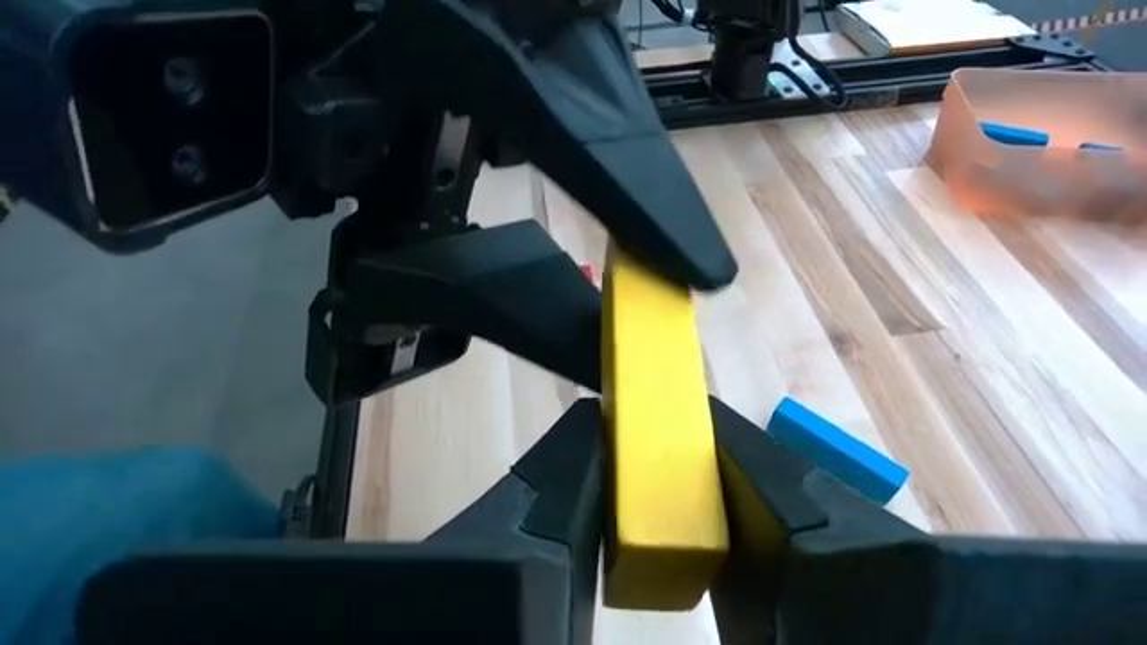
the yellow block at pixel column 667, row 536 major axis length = 0.05 m.
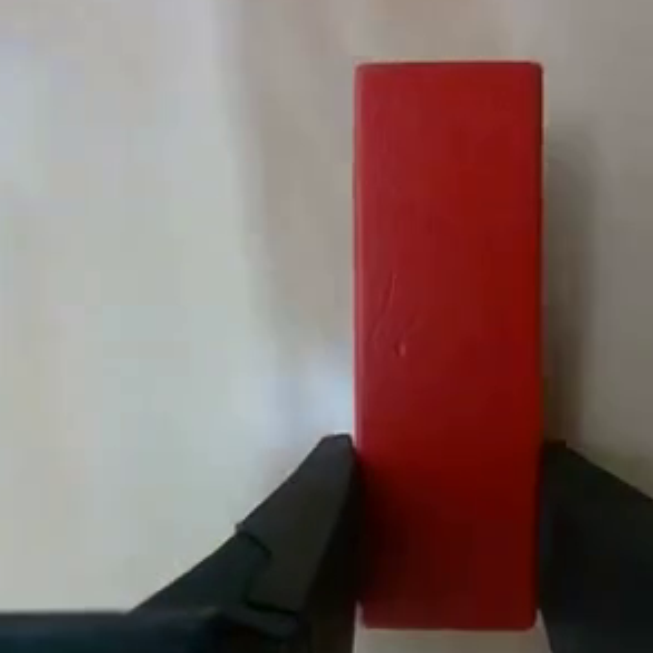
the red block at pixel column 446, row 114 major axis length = 0.07 m.
